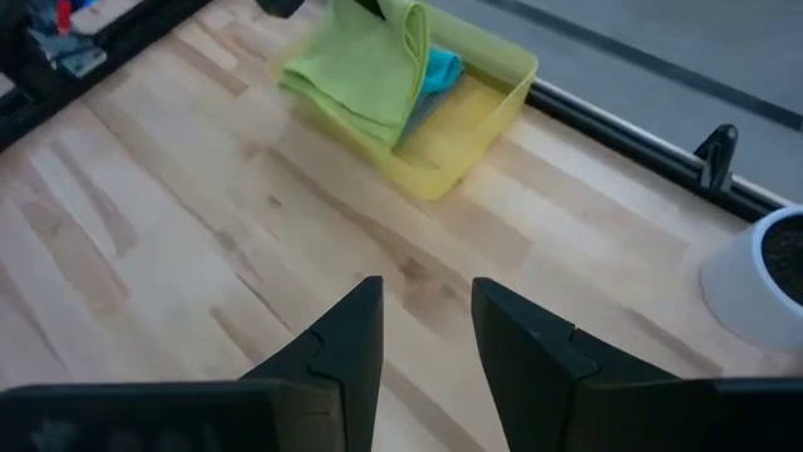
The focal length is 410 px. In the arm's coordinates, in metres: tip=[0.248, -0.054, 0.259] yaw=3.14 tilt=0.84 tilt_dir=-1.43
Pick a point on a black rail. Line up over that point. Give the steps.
Black rail: pixel (627, 126)
Where the gripper would land: (462, 389)
Error right in the picture ~ 0.194 m
Error up in the picture ~ 0.258 m
Picture right, in the arm's axes = (cos(yaw), sin(yaw)) = (cos(3.14), sin(3.14)) = (-1.000, 0.002)
Picture up, in the arm's axes = (-sin(yaw), cos(yaw)) = (-0.002, -1.000)
Move = error right * picture right + error up * picture up = 0.194 * (-1.000, 0.002) + 0.258 * (-0.002, -1.000) = (-0.195, -0.258) m
Goal = tip + move = (0.248, -0.054) + (-0.195, -0.258) = (0.053, -0.312) m
Length of the move = sqrt((-0.195)**2 + (-0.258)**2) = 0.323 m
Lined up before moving (within 0.02 m)? 0.323 >= 0.02, so no
